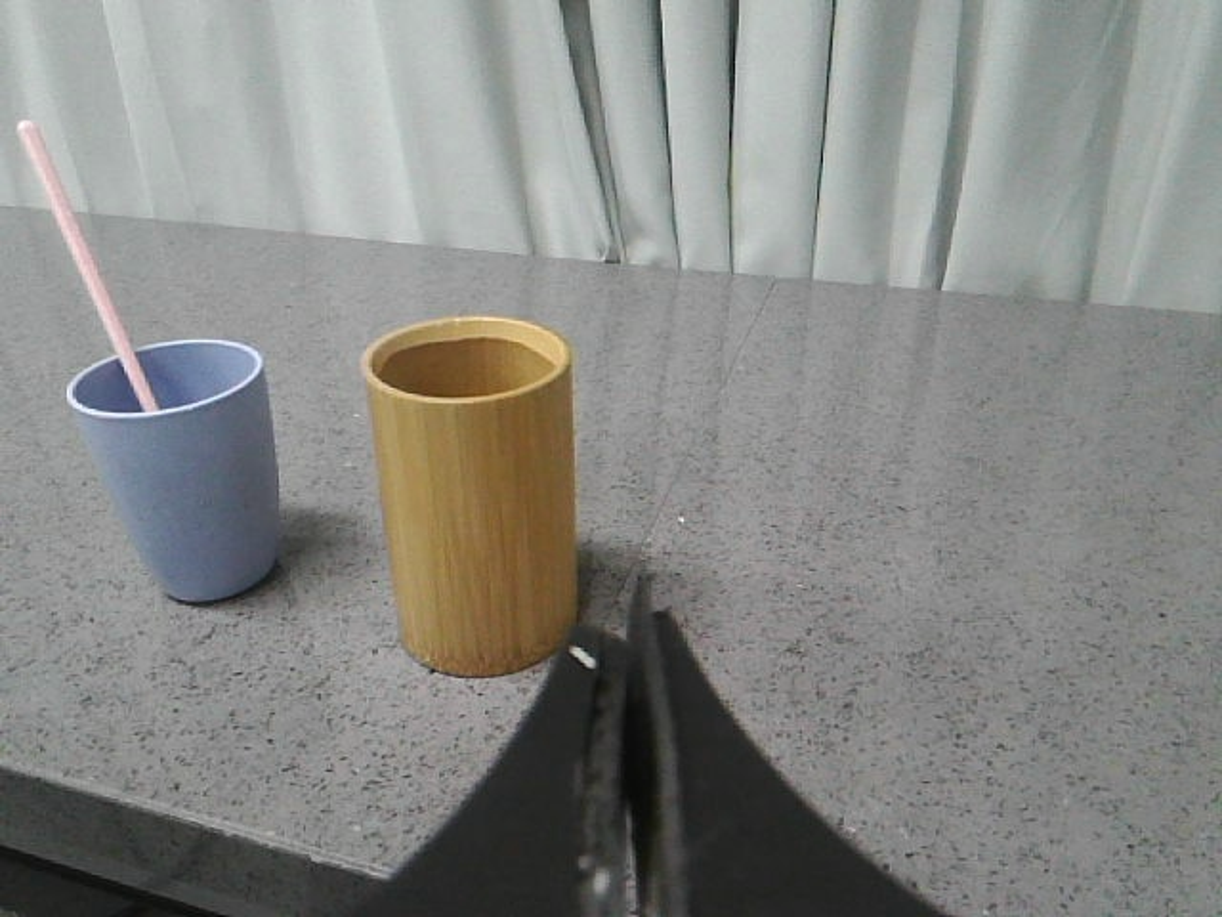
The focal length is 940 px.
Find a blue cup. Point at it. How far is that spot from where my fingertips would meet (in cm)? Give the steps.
Where the fingertips would meet: at (629, 694), depth: about 11.7 cm
Blue cup: at (188, 467), depth: about 39.4 cm
Forward = object depth - fingertip depth = 39.4 - 11.7 = 27.7 cm
Right of the fingertips: about -17.6 cm
Down from the fingertips: about -1.9 cm
Distance = sqrt(forward^2 + right^2 + down^2) = sqrt(27.7^2 + (-17.6)^2 + (-1.9)^2) = 32.9 cm
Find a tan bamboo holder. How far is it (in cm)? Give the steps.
Position in the image: (468, 606)
Opposite edges: (464, 317), (484, 674)
Size in pixels = sqrt((484 - 464)^2 + (674 - 317)^2) = 358 px
Physical size: about 15.0 cm
Depth = focal length * physical size / size in pixels = 940 * 15.0 / 358 = 39.4 cm
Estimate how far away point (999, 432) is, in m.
0.575
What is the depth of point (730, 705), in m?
0.376
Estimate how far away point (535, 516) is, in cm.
36.5
